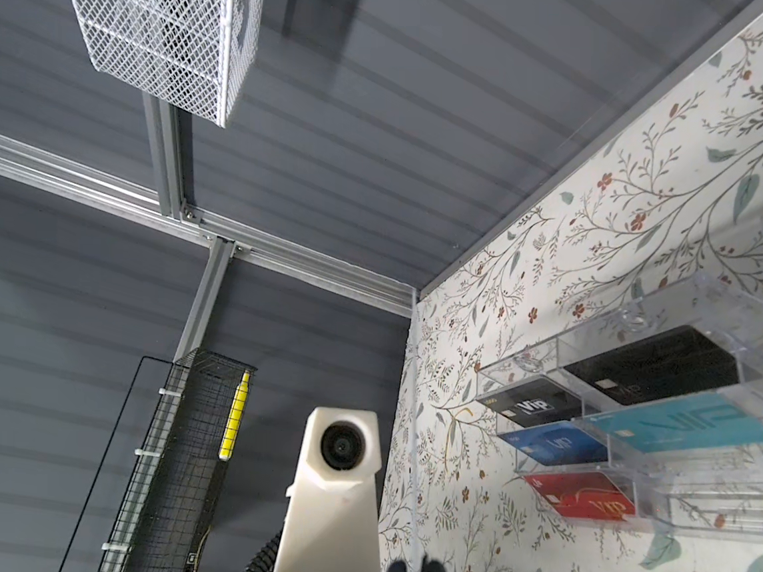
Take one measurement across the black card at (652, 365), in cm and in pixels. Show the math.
Real size ≈ 8.1 cm
Edge pixels: (582, 379), (728, 352)
Size in pixels = √((728 - 582)² + (379 - 352)²) = 148 px
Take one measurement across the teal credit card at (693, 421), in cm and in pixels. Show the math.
Real size ≈ 8.5 cm
Edge pixels: (600, 429), (754, 416)
Size in pixels = √((754 - 600)² + (429 - 416)²) = 155 px
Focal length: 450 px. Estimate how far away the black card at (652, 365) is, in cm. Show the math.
Distance from the camera = focal length × real size / size in pixels = 450 × 8.1 / 148 = 24.6 cm
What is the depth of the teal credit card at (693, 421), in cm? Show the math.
Distance from the camera = focal length × real size / size in pixels = 450 × 8.5 / 155 = 24.7 cm
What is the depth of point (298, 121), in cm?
56.9
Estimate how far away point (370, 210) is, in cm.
71.4
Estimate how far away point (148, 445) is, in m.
0.69
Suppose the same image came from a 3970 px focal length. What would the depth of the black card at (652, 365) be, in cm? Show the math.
Distance from the camera = focal length × real size / size in pixels = 3970 × 8.1 / 148 = 217.3 cm
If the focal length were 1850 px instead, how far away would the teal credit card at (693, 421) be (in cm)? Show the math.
Distance from the camera = focal length × real size / size in pixels = 1850 × 8.5 / 155 = 101.5 cm
